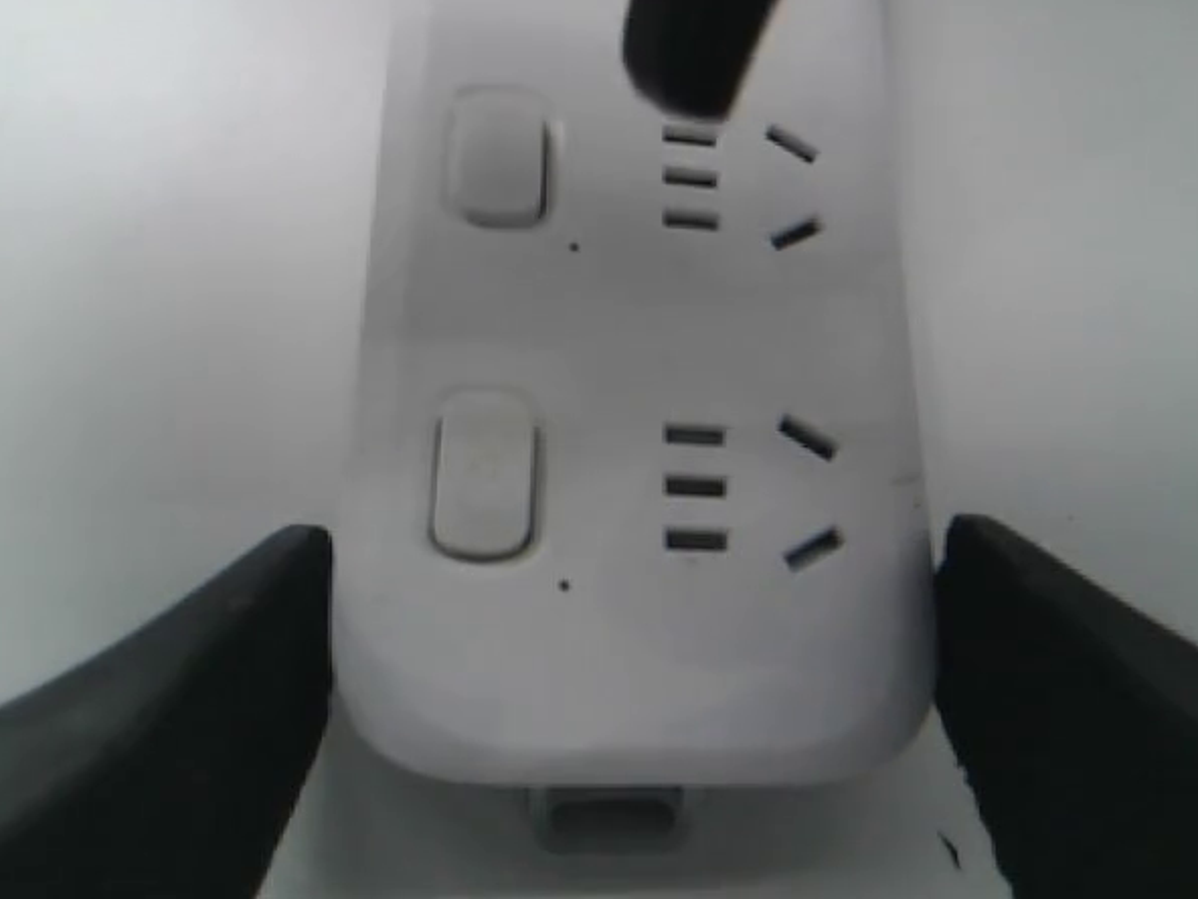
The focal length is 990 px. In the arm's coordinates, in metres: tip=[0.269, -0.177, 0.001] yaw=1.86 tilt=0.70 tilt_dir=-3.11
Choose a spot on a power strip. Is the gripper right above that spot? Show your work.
Power strip: pixel (707, 606)
Where the gripper would land: (639, 633)
Gap right in the image ≈ 0.006 m
Gap up in the image ≈ 0.002 m
Image right, in the arm's axes = (cos(yaw), sin(yaw)) = (cos(1.86), sin(1.86)) = (-0.285, 0.958)
Image up, in the arm's axes = (-sin(yaw), cos(yaw)) = (-0.958, -0.285)
Move = gap right × image right + gap up × image up = 0.006 × (-0.285, 0.958) + 0.002 × (-0.958, -0.285) = (-0.004, 0.005) m
New position = tip + move = (0.269, -0.177) + (-0.004, 0.005) = (0.265, -0.172) m
Distance to move = √((-0.004)² + 0.005²) = 0.006 m
Lined up (within 0.02 m)? 0.006 < 0.02, so yes
